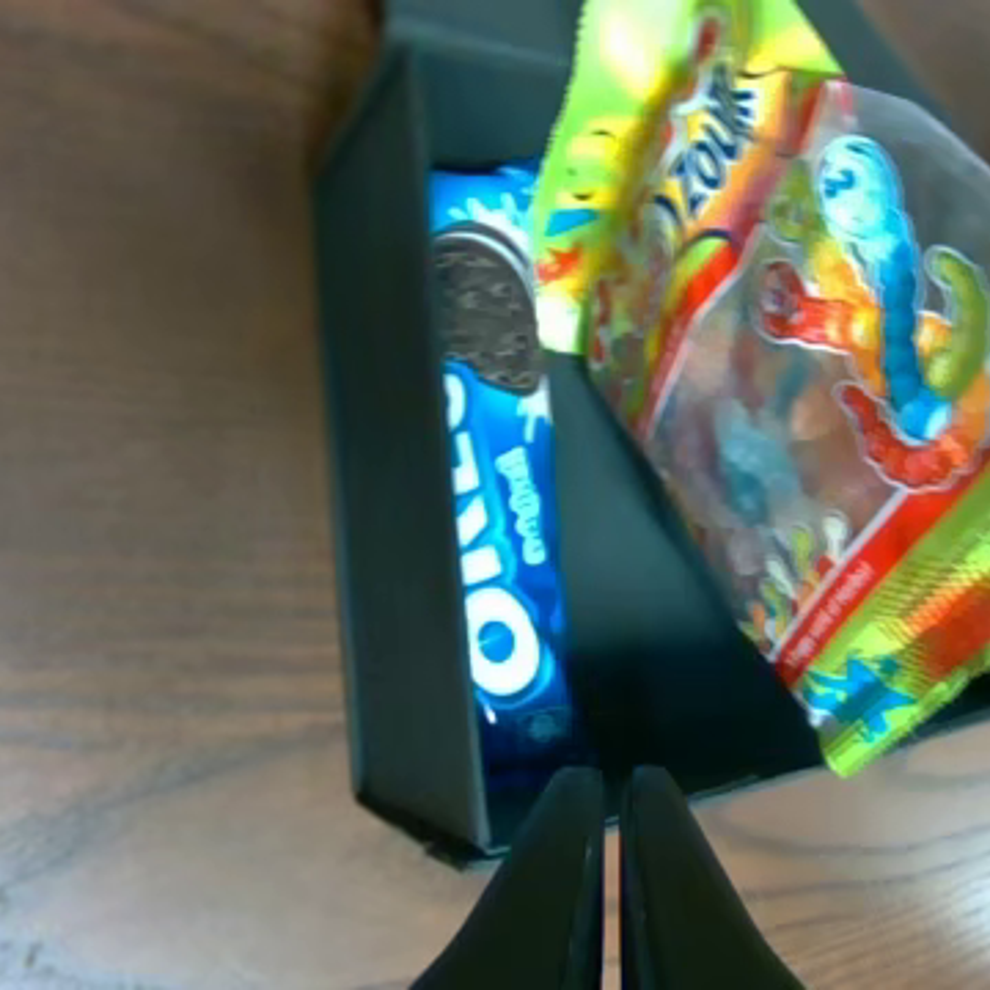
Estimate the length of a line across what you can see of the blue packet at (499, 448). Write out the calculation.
Actual size ≈ 16.0 cm
Edge pixels: (480, 173), (523, 769)
Size in pixels = √((523 - 480)² + (769 - 173)²) = 598 px
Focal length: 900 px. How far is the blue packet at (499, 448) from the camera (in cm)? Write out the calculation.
Distance = focal length × actual size / size in pixels = 900 × 16.0 / 598 = 24.1 cm
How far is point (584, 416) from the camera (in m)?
0.30
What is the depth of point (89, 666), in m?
0.22
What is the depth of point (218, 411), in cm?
24.3
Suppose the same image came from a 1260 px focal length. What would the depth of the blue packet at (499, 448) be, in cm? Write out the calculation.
Distance = focal length × actual size / size in pixels = 1260 × 16.0 / 598 = 33.7 cm
